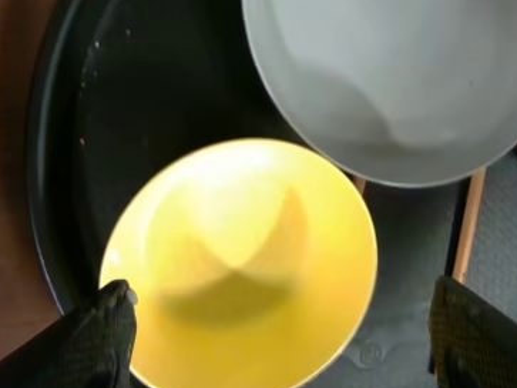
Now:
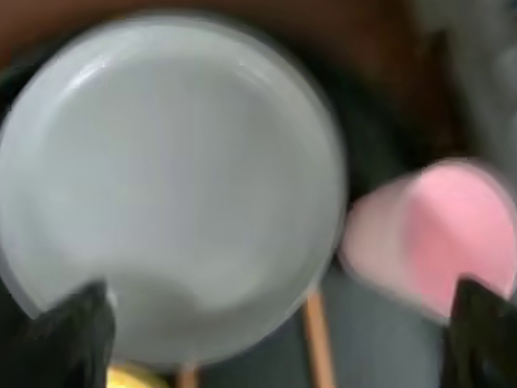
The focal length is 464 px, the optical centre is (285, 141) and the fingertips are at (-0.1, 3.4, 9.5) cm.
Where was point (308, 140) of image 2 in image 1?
out of view
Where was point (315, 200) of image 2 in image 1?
out of view
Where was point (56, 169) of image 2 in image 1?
out of view
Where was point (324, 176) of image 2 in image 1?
out of view
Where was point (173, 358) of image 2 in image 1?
[350, 169]
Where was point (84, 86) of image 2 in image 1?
out of view
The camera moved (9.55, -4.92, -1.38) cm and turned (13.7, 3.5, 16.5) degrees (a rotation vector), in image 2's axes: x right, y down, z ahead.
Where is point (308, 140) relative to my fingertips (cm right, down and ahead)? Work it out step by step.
In image 1: out of view, so can't triangulate
Depth by eye ≈ 29.1 cm
Right of the camera = (x - centre x) × depth / focal length = (308 - 285) × 29.1 / 464 = 1.4 cm
Down from the camera = (y - centre y) × depth / focal length = (140 - 141) × 29.1 / 464 = -0.1 cm
Offset = (right, down, depth) - fingertips = (1.4, -0.1, 29.1) - (-0.1, 3.4, 9.5) = (1.5, -3.5, 19.6) cm
Is that point where the fingertips would close? no
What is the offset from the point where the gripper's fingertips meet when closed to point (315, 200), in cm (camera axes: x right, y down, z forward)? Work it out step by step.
In image 1: out of view, so can't triangulate
Depth by eye ≈ 28.6 cm
Right of the camera = (x - centre x) × depth / focal length = (315 - 285) × 28.6 / 464 = 1.8 cm
Down from the camera = (y - centre y) × depth / focal length = (200 - 141) × 28.6 / 464 = 3.6 cm
Offset = (right, down, depth) - fingertips = (1.8, 3.6, 28.6) - (-0.1, 3.4, 9.5) = (1.9, 0.2, 19.1) cm
Is that point where the fingertips would close? no
